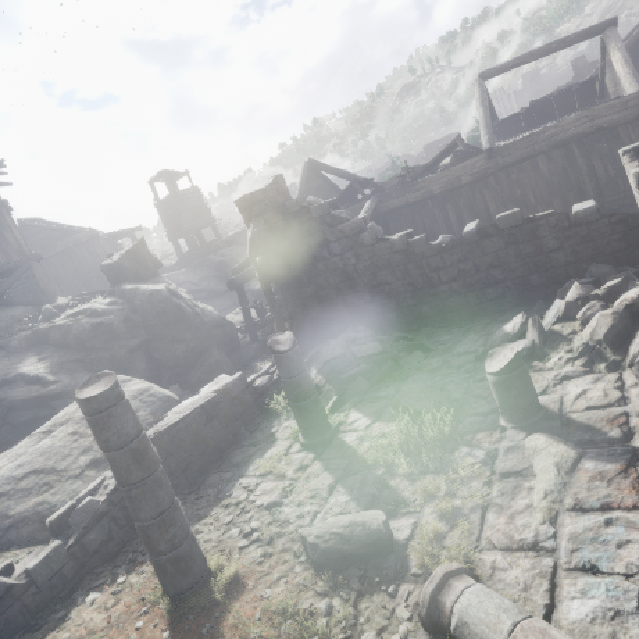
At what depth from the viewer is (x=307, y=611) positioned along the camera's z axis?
532 cm

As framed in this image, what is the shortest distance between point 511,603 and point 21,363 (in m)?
16.1

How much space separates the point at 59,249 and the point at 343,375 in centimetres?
3368

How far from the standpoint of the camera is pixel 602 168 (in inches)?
579

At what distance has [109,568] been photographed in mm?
7359

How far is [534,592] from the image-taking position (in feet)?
14.9

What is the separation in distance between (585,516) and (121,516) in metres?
7.20

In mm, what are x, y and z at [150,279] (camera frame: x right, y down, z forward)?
(-7846, -1884, 20221)

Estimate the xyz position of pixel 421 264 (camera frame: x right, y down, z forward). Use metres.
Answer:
(2.77, -1.54, 12.20)

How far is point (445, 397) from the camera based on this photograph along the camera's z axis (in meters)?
8.62

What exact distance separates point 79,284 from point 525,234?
35.3 meters

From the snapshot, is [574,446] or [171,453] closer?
[574,446]

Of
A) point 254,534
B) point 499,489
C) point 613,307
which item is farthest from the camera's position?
point 613,307

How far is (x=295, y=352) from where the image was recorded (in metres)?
8.63

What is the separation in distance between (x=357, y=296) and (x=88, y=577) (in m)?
9.16

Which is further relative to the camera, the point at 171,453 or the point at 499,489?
the point at 171,453

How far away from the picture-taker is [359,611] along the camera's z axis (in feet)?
16.7

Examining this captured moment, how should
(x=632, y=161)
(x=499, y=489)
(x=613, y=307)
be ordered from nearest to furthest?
(x=499, y=489), (x=613, y=307), (x=632, y=161)

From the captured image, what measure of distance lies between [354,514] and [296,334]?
300 inches

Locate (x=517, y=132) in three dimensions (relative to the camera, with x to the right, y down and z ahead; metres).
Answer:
(10.21, -9.73, 22.80)

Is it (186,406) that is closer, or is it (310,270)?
(186,406)

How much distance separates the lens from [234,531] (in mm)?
7196

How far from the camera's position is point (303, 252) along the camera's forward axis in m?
13.6
